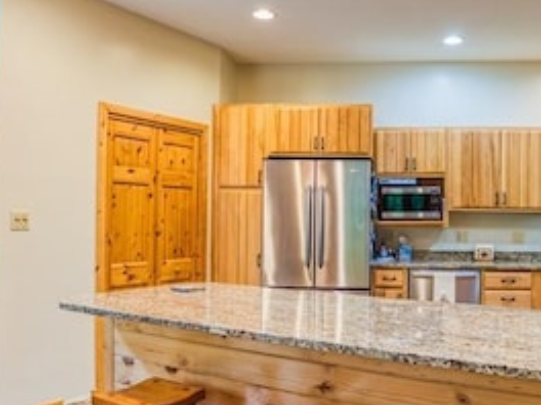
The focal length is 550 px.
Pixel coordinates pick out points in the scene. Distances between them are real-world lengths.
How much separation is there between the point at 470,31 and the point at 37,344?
3.78 m

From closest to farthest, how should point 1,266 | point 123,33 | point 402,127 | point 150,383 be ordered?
point 150,383 → point 1,266 → point 123,33 → point 402,127

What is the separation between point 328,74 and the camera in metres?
5.44

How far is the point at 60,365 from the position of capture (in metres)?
3.81

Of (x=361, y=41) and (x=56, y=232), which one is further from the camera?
(x=361, y=41)

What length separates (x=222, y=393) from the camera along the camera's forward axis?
2.19m

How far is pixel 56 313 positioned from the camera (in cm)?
379

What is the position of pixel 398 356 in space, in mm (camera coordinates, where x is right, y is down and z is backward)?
(353, 416, -1440)

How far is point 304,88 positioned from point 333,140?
991 millimetres

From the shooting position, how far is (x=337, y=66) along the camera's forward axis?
542 cm

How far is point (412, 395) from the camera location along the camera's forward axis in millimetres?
1698

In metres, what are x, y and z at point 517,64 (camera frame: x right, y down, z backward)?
(2.37, -1.32, -4.96)

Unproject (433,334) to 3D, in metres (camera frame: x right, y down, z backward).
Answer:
(0.51, 0.41, -1.63)

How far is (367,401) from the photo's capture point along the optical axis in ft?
5.90

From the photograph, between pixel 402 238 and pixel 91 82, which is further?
pixel 402 238

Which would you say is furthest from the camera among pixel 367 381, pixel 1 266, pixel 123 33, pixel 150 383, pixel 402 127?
pixel 402 127

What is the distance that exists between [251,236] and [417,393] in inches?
126

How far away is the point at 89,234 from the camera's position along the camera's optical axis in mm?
3984

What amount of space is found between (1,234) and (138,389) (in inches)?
72.0

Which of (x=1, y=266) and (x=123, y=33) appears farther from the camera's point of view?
(x=123, y=33)

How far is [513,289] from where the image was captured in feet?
14.1

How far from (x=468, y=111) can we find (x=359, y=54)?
3.87 ft

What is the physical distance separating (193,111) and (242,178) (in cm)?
70
